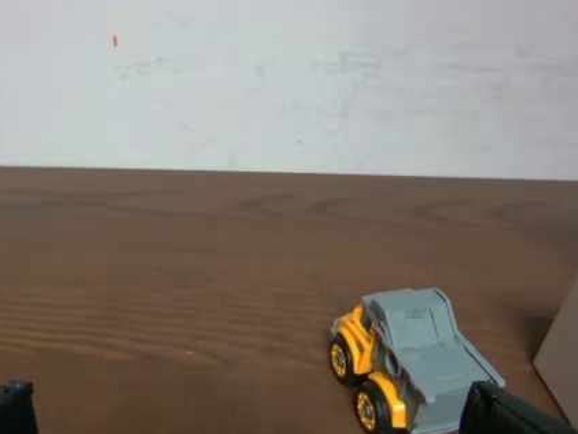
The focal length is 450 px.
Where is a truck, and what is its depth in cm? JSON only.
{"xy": [408, 363], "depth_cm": 24.3}
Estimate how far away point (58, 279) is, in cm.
41.6
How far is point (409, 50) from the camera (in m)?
0.517
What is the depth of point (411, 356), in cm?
24.6
